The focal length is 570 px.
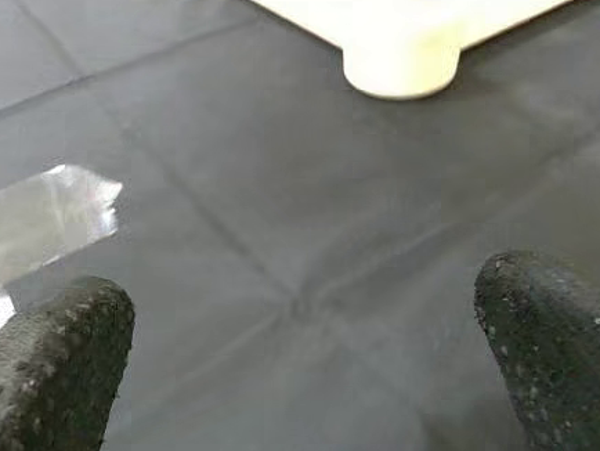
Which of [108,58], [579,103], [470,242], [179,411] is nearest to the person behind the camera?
[179,411]

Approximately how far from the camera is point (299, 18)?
329 mm

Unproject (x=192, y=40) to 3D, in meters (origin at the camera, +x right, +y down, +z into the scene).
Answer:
(-0.064, -0.110, 0.335)

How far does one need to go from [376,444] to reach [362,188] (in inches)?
4.20

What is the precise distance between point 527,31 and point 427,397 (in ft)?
0.767

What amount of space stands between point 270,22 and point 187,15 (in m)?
0.058

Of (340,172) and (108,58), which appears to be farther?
(108,58)

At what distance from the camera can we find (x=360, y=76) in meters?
0.273

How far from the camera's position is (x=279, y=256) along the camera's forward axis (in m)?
0.204

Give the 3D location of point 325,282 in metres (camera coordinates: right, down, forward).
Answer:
(0.009, 0.020, 0.195)

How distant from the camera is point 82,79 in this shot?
12.19 inches

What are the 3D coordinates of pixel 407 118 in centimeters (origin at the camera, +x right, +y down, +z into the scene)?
(4.9, -4.9, 26.2)

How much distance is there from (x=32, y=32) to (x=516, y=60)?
0.295 metres

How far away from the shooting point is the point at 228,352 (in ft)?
0.576

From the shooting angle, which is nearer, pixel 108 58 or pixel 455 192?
pixel 455 192

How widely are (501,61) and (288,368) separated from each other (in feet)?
0.674

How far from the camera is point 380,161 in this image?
24.1 cm

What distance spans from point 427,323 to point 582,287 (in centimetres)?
10.3

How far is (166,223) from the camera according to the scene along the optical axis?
0.220m

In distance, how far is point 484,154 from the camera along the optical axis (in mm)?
241

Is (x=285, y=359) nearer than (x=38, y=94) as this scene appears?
Yes

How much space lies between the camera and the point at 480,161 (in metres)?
0.238

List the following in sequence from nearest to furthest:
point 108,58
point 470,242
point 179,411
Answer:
point 179,411 < point 470,242 < point 108,58
